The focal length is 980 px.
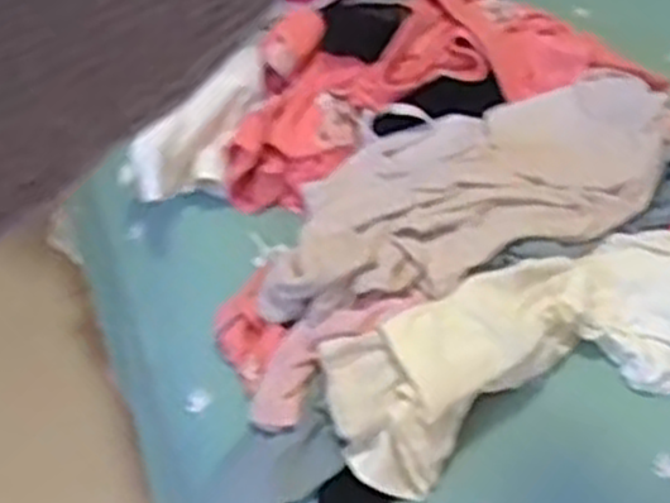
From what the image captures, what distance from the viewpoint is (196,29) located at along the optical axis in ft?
0.81

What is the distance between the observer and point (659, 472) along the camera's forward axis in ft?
2.30

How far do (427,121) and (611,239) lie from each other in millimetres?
188

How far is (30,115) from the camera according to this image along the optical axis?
22.2cm

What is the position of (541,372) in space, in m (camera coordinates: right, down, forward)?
(0.159, 0.092, 0.747)

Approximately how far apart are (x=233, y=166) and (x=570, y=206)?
0.29 m

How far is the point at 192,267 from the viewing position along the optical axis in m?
0.86

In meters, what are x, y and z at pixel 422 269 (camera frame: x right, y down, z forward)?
(0.065, 0.013, 0.717)

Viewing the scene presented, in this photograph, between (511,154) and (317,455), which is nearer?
(317,455)

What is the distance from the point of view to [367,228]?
0.77 meters

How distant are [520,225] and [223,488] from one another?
294 mm

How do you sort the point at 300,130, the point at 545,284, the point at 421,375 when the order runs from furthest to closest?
the point at 300,130
the point at 545,284
the point at 421,375

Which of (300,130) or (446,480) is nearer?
(446,480)

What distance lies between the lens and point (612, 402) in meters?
0.74

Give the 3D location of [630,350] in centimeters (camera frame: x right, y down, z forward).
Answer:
(22.9, 7.7, 74.5)

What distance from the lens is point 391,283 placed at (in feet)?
2.34

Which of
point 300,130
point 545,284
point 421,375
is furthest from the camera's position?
point 300,130

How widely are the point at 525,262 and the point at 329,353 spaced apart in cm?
16.1

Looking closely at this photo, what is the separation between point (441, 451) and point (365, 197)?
0.687ft

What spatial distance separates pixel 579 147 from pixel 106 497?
2.995ft

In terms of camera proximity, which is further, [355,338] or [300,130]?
[300,130]

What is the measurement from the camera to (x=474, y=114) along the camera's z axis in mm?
858

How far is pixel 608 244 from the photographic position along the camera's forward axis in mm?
776
